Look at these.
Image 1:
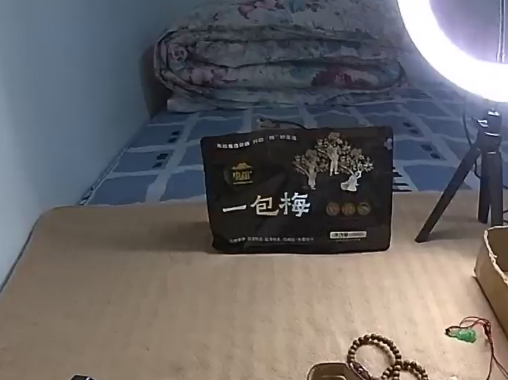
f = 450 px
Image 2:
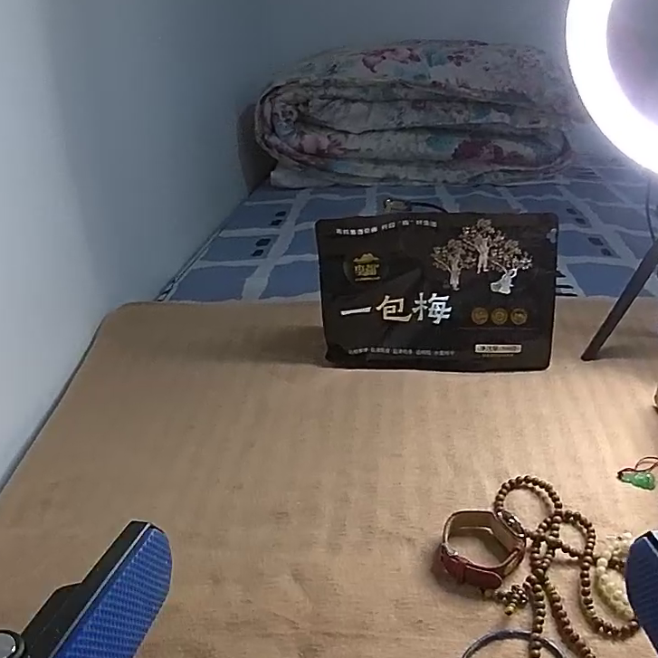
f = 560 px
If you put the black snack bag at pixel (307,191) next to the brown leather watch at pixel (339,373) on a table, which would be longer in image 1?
The black snack bag.
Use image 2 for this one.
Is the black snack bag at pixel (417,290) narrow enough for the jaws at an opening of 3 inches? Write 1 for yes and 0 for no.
0
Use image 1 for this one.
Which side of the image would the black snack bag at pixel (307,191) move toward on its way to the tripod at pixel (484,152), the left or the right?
Right.
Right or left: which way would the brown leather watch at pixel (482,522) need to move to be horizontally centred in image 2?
Left.
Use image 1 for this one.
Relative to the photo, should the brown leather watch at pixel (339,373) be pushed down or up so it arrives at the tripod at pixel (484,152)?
Up.
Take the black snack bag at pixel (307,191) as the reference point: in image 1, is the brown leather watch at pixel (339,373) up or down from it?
Down.
